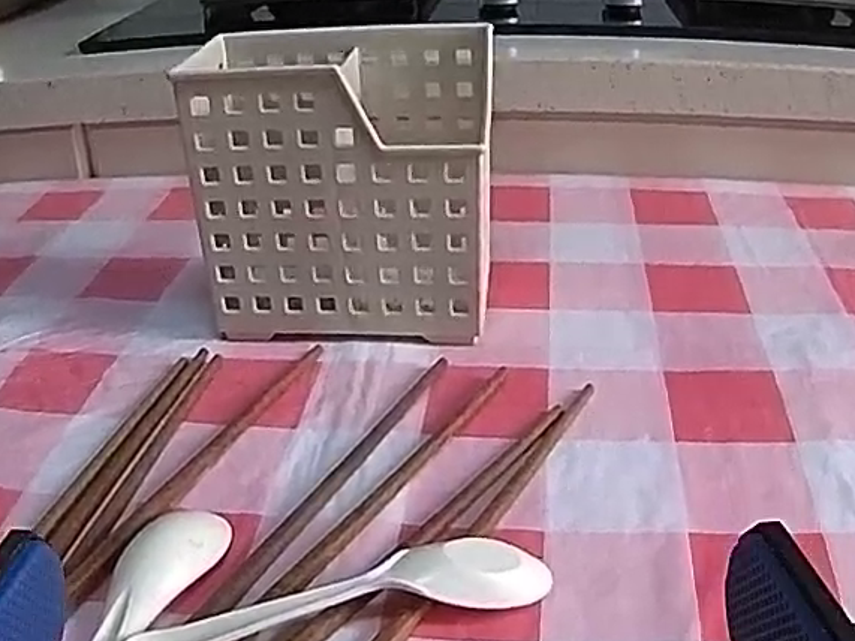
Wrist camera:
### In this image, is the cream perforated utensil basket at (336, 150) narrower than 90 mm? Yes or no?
no

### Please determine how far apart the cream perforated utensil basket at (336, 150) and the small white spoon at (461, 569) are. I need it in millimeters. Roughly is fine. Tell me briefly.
I'd say 207 mm.

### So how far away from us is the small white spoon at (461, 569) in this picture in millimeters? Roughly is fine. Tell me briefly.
The camera is 310 mm from the small white spoon at (461, 569).

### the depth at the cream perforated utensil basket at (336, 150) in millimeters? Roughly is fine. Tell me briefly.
Estimated at 428 mm.

